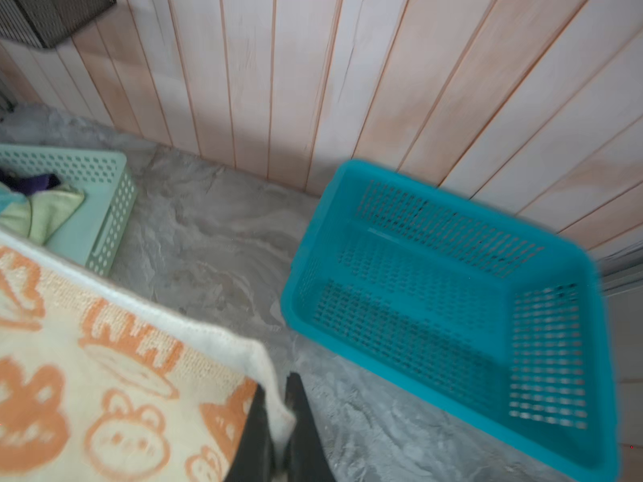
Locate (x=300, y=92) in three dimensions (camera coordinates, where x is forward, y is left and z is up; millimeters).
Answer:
(375, 32, 196)

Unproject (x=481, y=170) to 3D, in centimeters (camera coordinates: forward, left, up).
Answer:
(41.4, -21.6, 9.3)

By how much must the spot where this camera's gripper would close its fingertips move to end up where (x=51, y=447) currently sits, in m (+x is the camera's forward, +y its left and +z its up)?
(0.011, 0.106, -0.039)

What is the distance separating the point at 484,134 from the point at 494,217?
11.1 cm

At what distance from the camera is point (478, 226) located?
17.09 inches

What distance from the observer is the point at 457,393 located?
40.5 cm

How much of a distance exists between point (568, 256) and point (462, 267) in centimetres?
12.1

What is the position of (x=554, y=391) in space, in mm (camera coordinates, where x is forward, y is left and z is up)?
(370, -269, -166)

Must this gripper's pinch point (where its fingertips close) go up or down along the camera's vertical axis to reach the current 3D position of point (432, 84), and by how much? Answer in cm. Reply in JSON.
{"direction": "up", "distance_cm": 22.1}

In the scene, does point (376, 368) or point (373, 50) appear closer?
point (376, 368)

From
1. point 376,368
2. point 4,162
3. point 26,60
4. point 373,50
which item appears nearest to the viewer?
point 376,368

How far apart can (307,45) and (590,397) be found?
0.484m

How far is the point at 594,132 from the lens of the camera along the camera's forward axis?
0.347 meters

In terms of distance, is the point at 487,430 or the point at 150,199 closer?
the point at 487,430

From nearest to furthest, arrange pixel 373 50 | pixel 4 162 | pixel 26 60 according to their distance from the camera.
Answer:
pixel 373 50 < pixel 4 162 < pixel 26 60

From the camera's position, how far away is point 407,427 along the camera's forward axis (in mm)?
376

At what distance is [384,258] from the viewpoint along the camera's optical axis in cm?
47.3

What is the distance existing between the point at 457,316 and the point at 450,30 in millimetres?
355

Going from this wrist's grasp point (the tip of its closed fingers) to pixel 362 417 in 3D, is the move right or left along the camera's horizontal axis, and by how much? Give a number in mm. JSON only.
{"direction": "right", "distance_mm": 66}

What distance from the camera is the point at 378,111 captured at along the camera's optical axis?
37.5 centimetres

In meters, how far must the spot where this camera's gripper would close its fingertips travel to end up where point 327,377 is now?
0.314

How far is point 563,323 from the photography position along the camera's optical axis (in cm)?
39.9

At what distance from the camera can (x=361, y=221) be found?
48.8cm

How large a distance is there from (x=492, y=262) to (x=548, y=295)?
0.240 feet

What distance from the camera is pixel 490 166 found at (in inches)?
15.99

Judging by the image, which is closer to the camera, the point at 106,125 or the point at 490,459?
the point at 490,459

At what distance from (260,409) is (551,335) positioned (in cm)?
45.9
